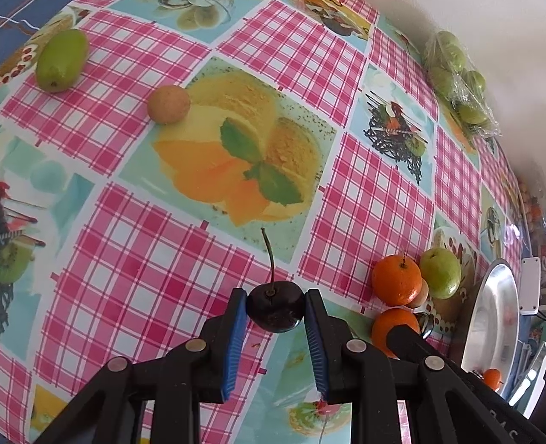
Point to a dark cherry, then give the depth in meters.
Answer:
(274, 308), 0.111 meters

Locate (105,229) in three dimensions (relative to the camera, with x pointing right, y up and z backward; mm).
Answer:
(-91, -4, -122)

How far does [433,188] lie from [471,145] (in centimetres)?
18.4

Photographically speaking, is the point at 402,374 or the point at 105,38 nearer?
the point at 402,374

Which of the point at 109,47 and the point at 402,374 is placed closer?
the point at 402,374

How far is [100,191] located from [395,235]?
21.8 centimetres

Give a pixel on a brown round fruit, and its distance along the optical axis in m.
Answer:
(168, 104), 0.130 m

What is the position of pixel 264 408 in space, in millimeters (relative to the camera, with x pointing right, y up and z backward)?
(-5, -116, -133)

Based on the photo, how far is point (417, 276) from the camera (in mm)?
163

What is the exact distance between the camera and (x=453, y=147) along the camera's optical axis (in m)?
0.286

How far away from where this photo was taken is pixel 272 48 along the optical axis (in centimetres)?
19.5

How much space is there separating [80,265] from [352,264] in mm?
175

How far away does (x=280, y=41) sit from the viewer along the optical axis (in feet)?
0.658

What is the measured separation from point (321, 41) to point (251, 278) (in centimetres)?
24.1

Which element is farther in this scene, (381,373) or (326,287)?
(326,287)

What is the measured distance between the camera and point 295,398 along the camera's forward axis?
142 mm

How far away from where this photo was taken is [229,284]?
14.4 centimetres

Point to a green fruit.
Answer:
(61, 59)

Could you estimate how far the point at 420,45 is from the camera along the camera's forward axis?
342mm

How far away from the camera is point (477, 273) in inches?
10.27
